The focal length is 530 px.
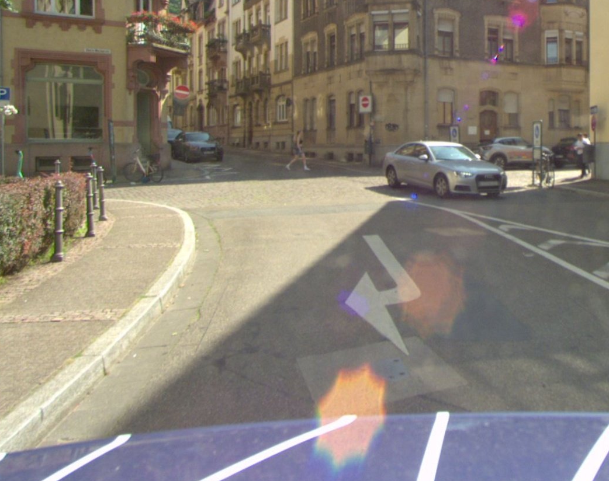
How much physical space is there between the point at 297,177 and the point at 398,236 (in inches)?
486

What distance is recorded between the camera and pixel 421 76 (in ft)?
78.6

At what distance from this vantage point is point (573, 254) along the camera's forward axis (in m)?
7.02

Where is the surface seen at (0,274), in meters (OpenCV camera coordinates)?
(-2.76, 0.24, 6.17)

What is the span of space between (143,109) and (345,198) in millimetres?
12320

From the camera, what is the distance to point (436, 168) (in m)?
13.4

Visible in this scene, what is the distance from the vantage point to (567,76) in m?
25.4

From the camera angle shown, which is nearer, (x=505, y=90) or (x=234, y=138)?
(x=505, y=90)

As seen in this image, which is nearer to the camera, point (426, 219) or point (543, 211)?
point (426, 219)

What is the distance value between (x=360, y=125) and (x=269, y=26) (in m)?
14.4

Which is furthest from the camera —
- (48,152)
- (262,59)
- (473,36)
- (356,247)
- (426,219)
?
(262,59)

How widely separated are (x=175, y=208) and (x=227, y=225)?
2.80 meters

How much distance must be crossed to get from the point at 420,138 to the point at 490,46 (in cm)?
656

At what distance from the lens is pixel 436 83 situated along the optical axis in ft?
78.9

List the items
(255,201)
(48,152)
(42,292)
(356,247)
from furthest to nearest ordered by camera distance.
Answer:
(48,152) → (255,201) → (356,247) → (42,292)

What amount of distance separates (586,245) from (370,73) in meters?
18.4

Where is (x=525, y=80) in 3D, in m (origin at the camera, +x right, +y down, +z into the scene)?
(11.67, -8.35, 25.70)

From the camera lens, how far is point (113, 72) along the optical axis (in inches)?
838

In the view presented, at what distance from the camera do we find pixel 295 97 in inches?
1361

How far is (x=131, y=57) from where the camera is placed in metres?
21.3

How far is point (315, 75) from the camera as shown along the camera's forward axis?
1232 inches

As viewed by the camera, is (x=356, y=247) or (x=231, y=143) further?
(x=231, y=143)

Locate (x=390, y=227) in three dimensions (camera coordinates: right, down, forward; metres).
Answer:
(1.65, -0.22, 10.05)
